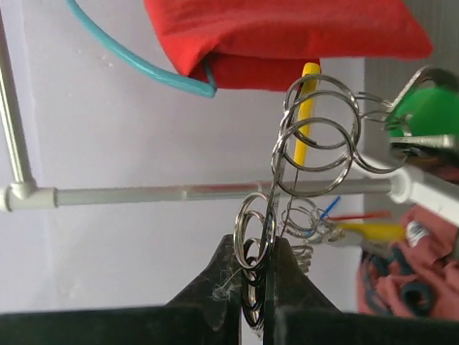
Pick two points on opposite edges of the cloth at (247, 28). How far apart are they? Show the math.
True size ≈ 25.5 cm
Edges: (154, 28), (421, 28)
Apparent size = 421 - 154 = 267 px
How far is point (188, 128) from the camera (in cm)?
67.2
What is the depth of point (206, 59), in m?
0.308
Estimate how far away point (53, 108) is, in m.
0.612
